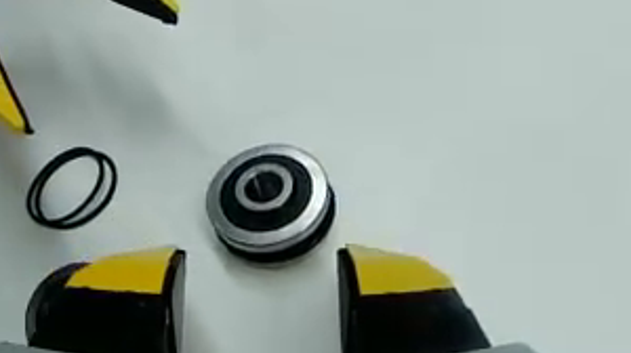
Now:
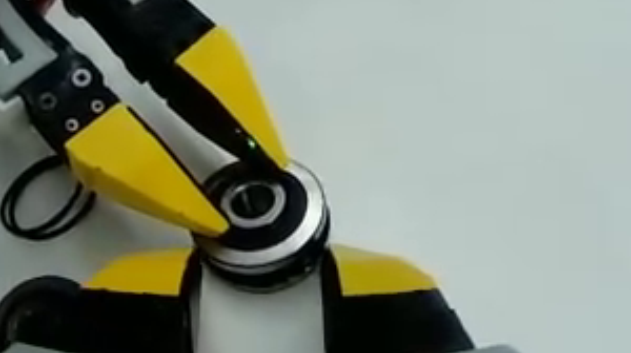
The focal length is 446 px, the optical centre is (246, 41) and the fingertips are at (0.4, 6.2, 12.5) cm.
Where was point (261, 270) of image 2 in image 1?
[270, 249]
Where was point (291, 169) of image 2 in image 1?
[297, 156]
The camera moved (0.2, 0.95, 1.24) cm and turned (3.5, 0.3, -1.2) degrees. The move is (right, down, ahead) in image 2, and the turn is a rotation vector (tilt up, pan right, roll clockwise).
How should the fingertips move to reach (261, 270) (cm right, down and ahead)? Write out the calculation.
In image 1: (270, 249)
Lens distortion: too large to triangulate
Estimated depth ≈ 11.2 cm
Right of the camera ≈ 0.4 cm
Down from the camera ≈ 6.4 cm
Offset = (right, down, depth) - fingertips = (0.4, 6.4, 11.2) - (0.4, 6.2, 12.5) = (0.0, 0.2, -1.3) cm
Between the fingers? yes
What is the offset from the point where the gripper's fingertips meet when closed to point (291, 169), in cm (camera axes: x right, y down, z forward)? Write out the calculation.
In image 1: (297, 156)
Lens distortion: small
With the camera's turn undone = (297, 156) rotated by (-3.5, -0.3, 1.2) degrees = (293, 187)
Disparity in y = 187 - 169 = 18 px
Pixels from centre = 187 - 41 = 146 px
Depth = (focal length × move down - pixels from centre × move ahead) / disparity = (446 × 0.95 - 146 × 1.24) / 18 = (423.7 - 181.04) / 18 = 242.66 / 18 = 13.5 cm
Right of the camera = (x - centre x) × depth / focal length = (291 - 246) × 13.5 / 446 = 1.4 cm
Down from the camera = (y - centre y) × depth / focal length = (169 - 41) × 13.5 / 446 = 3.9 cm
Offset = (right, down, depth) - fingertips = (1.4, 3.9, 13.5) - (0.4, 6.2, 12.5) = (1.0, -2.3, 1.0) cm
Between the fingers? no
